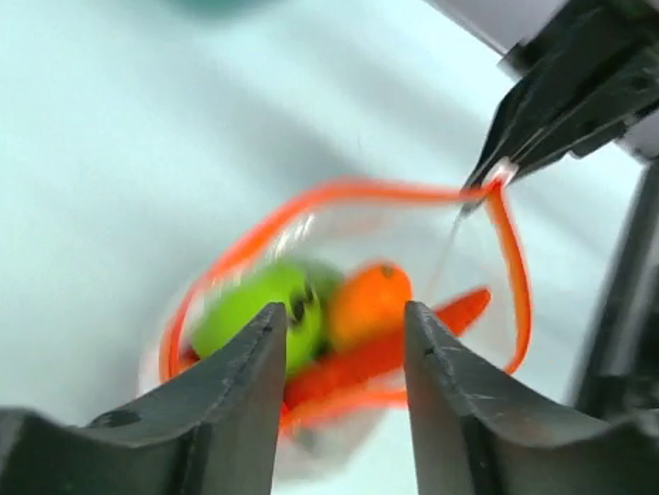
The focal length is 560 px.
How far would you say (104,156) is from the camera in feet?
1.507

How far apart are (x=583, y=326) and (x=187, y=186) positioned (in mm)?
411

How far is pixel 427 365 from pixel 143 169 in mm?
400

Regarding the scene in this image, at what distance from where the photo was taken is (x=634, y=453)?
1.56 inches

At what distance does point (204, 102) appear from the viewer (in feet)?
1.687

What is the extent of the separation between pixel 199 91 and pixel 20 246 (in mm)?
208

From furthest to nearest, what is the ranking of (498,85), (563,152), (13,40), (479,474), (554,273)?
(498,85) > (554,273) > (13,40) > (563,152) > (479,474)

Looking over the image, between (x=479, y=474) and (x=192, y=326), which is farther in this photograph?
(x=192, y=326)

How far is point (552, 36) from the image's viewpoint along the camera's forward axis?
0.954 ft

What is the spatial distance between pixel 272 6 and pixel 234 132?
0.175 metres

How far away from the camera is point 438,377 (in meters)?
0.104

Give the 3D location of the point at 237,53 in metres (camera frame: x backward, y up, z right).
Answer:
(-0.551, 0.192, -0.091)

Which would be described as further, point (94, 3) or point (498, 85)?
point (498, 85)

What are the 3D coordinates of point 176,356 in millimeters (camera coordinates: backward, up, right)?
(-341, -67, -93)

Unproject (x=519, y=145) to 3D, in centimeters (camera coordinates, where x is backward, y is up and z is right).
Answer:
(-29.5, 5.5, 10.3)

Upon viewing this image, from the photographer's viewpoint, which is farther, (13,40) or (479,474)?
(13,40)

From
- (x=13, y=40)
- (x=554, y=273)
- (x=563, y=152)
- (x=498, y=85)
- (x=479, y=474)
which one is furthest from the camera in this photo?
(x=498, y=85)

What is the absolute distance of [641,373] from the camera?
0.534 meters

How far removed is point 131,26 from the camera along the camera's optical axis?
52.3cm

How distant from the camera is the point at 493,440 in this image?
67 mm

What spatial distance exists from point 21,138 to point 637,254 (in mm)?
634

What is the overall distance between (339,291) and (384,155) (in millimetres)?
243

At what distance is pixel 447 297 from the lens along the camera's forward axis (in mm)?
515
